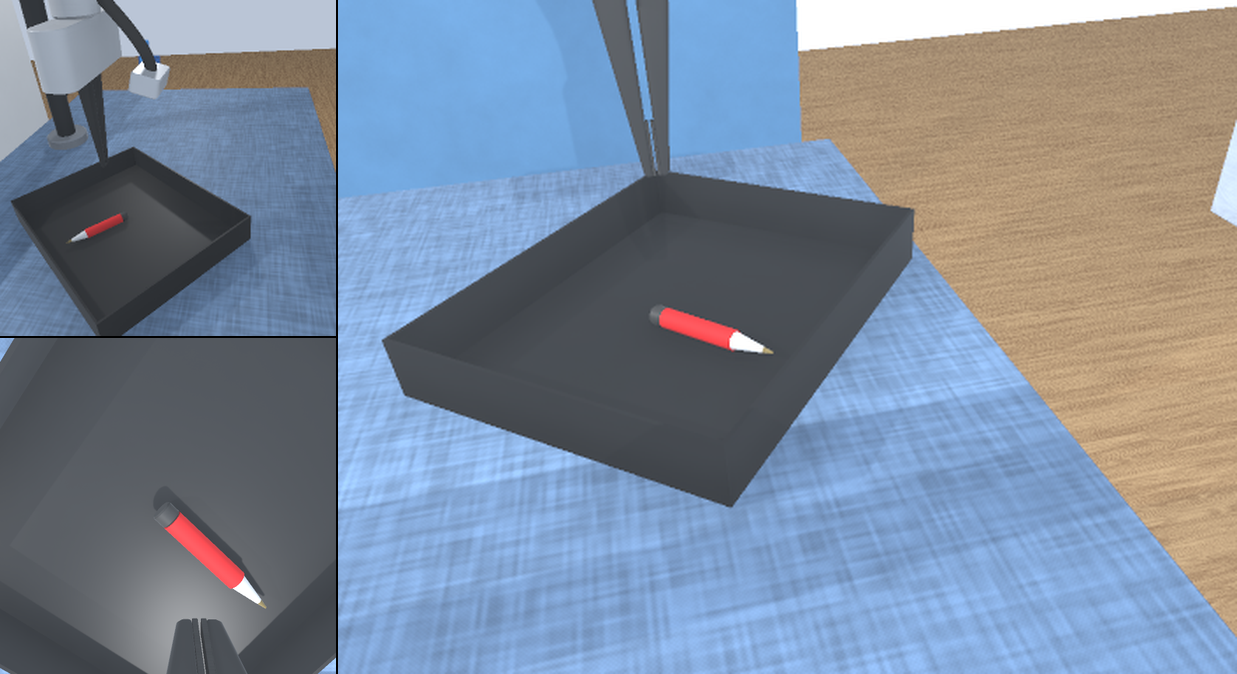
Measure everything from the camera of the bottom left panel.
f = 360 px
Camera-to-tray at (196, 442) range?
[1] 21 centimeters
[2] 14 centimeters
1
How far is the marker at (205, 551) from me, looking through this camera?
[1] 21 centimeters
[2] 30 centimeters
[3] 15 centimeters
1
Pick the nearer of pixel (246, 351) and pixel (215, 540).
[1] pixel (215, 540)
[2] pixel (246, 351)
2
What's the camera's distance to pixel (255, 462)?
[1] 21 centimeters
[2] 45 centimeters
1
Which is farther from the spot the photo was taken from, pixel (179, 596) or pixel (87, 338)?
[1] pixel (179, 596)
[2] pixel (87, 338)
1
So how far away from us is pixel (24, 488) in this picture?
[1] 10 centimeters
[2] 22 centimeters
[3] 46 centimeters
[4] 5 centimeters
2
